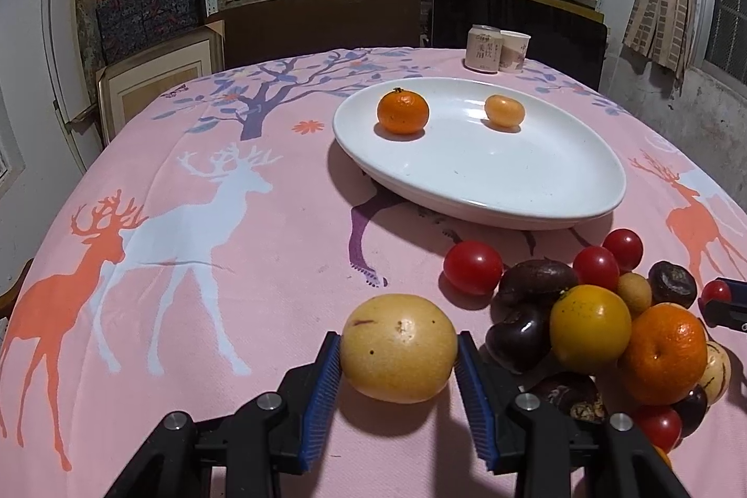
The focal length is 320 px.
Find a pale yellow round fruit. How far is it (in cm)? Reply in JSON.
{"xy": [397, 340], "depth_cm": 10.6}
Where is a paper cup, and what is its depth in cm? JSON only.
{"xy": [513, 51], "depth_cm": 49.6}
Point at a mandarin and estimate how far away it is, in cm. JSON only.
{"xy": [665, 357], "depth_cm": 9.4}
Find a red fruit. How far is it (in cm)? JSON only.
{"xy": [595, 264], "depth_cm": 16.2}
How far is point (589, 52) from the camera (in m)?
1.22
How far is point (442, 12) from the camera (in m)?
1.02
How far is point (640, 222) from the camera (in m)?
0.23
